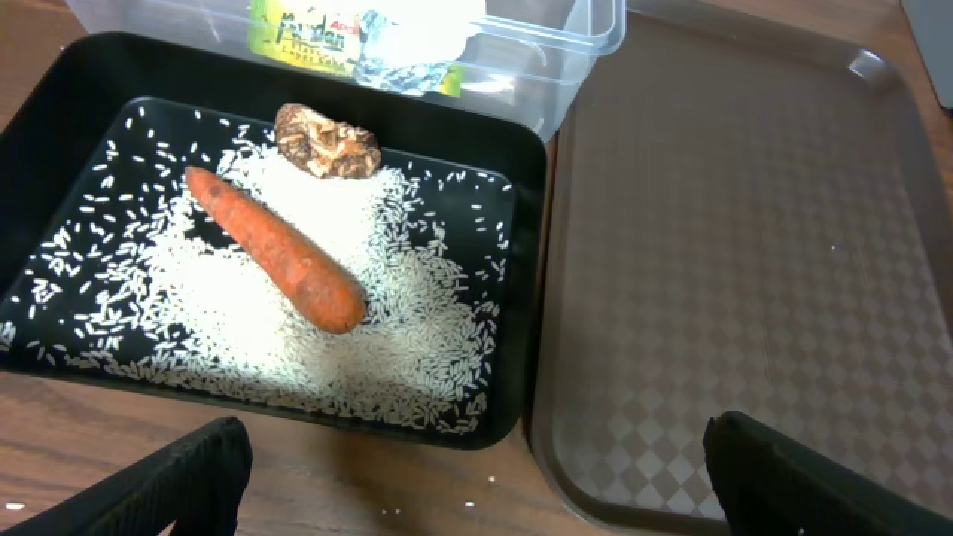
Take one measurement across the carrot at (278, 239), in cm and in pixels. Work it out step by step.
Actual size ≈ 2.5 cm
Edges: (256, 262), (291, 227)
Size in pixels = √((291 − 256)² + (262 − 227)²) = 49 px
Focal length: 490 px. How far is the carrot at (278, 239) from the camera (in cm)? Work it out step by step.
Distance from the camera = focal length × actual size / size in pixels = 490 × 2.5 / 49 = 25.0 cm
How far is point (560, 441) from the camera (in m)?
0.252
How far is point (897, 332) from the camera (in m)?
0.314
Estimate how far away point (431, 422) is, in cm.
24.7
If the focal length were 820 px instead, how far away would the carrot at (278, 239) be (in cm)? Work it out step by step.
Distance from the camera = focal length × actual size / size in pixels = 820 × 2.5 / 49 = 41.8 cm
